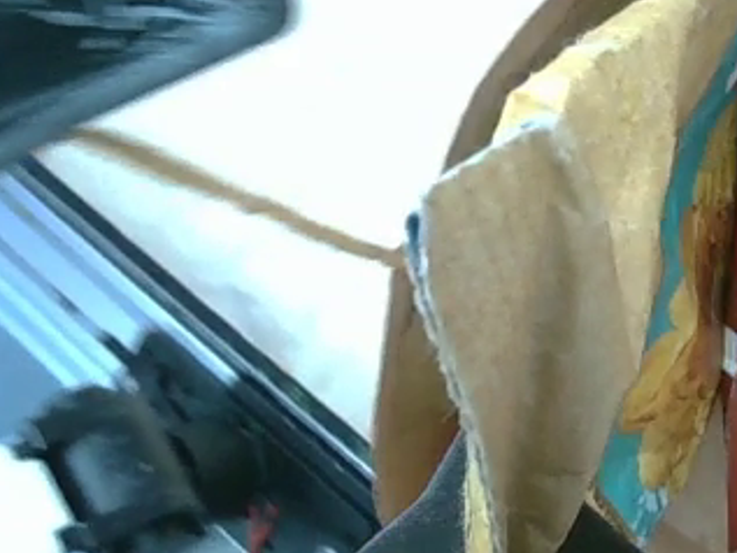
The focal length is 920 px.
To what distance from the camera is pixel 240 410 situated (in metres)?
0.560

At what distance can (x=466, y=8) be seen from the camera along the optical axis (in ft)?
1.661

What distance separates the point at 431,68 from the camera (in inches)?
20.34

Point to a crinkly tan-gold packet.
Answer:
[549,275]

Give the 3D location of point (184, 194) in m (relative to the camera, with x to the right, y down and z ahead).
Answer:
(-0.114, -0.051, 0.608)

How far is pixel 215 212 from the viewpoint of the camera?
594 mm

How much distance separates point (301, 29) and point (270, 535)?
0.301m

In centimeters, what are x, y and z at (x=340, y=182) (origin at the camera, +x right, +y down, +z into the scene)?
(-1.5, -5.4, 54.6)

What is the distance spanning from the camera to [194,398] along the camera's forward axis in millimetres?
576

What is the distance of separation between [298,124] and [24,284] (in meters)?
0.240

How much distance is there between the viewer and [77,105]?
0.119 m

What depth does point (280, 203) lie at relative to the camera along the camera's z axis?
1.853 feet

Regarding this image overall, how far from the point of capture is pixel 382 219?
53.0 centimetres

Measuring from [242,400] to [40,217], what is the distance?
210mm

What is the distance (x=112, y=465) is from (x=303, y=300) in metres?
0.160
